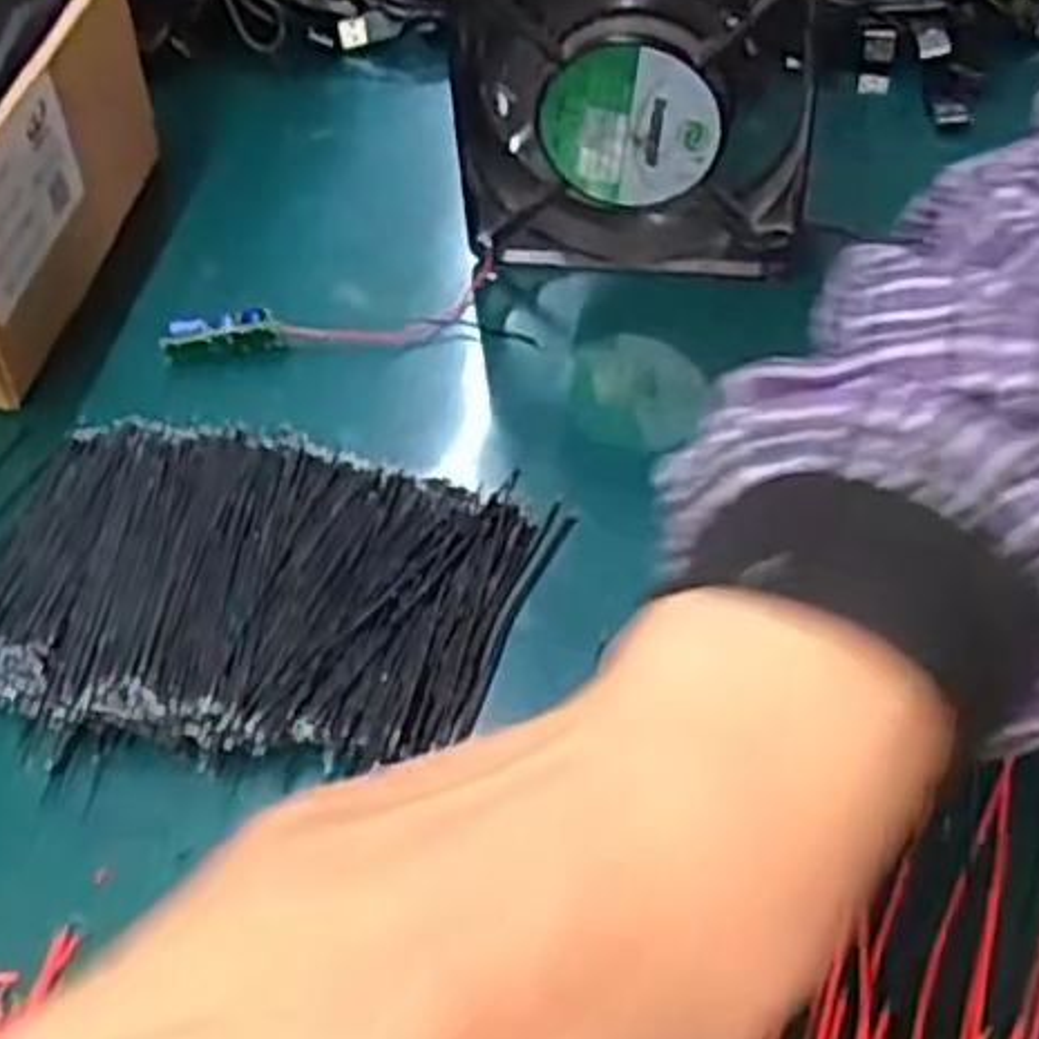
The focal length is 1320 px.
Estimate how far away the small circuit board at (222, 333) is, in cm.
46.6
